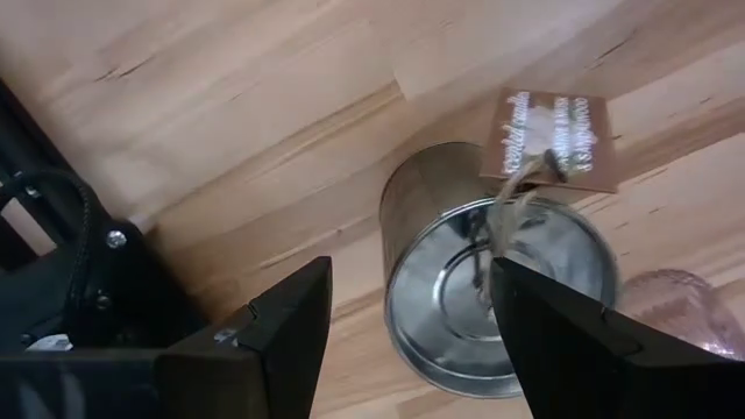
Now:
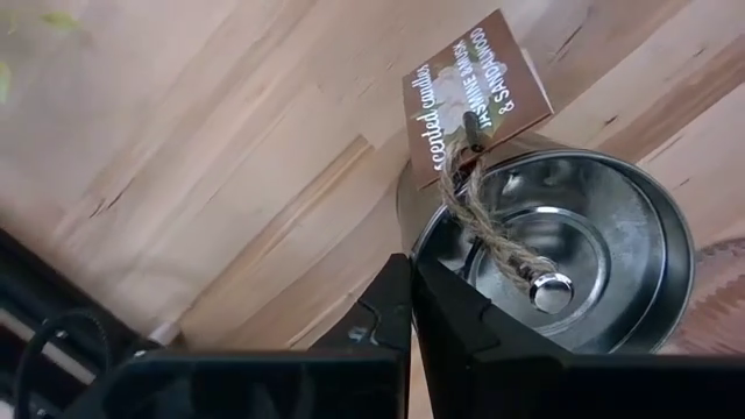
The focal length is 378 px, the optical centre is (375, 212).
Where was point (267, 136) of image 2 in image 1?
[306, 54]
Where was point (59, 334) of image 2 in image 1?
[30, 192]
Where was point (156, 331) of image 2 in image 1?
[134, 217]
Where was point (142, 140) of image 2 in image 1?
[177, 17]
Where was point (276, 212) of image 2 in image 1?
[292, 132]
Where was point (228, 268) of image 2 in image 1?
[226, 174]
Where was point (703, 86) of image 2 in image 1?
[698, 131]
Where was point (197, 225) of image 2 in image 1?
[208, 122]
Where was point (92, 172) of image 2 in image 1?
[112, 34]
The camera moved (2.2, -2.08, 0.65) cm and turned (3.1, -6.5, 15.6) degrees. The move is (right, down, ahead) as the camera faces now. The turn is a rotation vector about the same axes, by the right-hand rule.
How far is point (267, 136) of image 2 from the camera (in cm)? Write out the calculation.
In image 1: (306, 54)
Lens distortion: small
With the camera's turn undone = (306, 54) rotated by (-3.1, 6.5, -15.6) degrees = (315, 98)
Disparity in x = 315 - 267 = 48 px
Pixels from centre = 315 - 375 = -60 px
Depth = (focal length * move right - pixels from centre * move ahead) / disparity = (378 * 2.2 - (-60) * 0.65) / 48 = (831.6 - (-39)) / 48 = 870.6 / 48 = 18.1 cm
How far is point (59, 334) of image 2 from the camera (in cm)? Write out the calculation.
In image 1: (30, 192)
Lens distortion: small
With the camera's turn undone = (30, 192) rotated by (-3.1, 6.5, -15.6) degrees = (109, 293)
Disparity in x = 109 - 59 = 50 px
Pixels from centre = 109 - 375 = -266 px
Depth = (focal length * move right - pixels from centre * move ahead) / disparity = (378 * 2.2 - (-266) * 0.65) / 50 = (831.6 - (-172.9)) / 50 = 1004.5 / 50 = 20.1 cm
